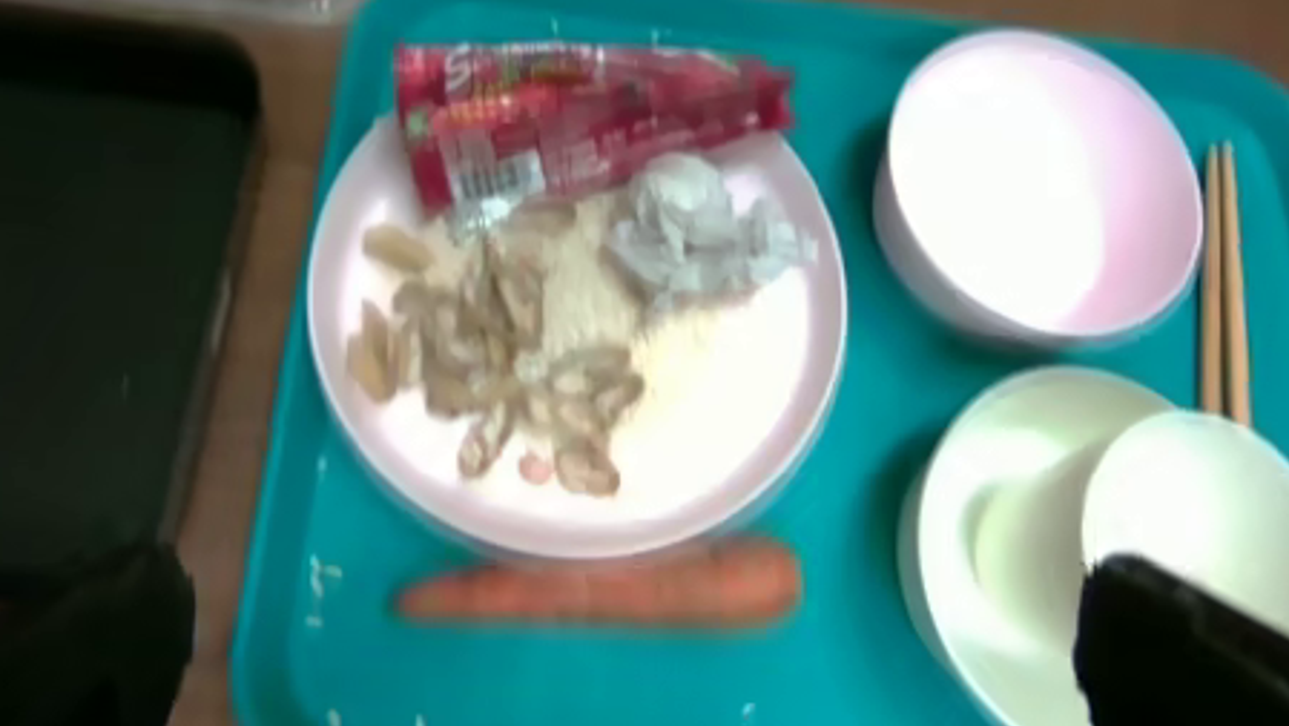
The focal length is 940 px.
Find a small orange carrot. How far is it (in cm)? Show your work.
Position in the image: (589, 583)
Opposite edges: (414, 582), (799, 582)
Size in pixels = 799 − 414 = 385 px
True size ≈ 12.2 cm
Distance = focal length × true size / size in pixels = 940 × 12.2 / 385 = 29.8 cm
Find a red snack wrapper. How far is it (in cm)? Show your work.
Position in the image: (575, 113)
Opposite edges: (404, 130), (791, 121)
Size in pixels = √((791 − 404)² + (130 − 121)²) = 387 px
True size ≈ 13.5 cm
Distance = focal length × true size / size in pixels = 940 × 13.5 / 387 = 32.8 cm
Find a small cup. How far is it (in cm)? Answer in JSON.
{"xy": [1210, 529], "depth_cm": 26.8}
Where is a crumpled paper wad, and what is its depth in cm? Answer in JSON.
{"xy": [701, 233], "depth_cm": 31.5}
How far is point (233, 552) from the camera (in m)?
0.30
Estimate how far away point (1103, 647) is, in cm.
9.1
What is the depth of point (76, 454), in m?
0.30
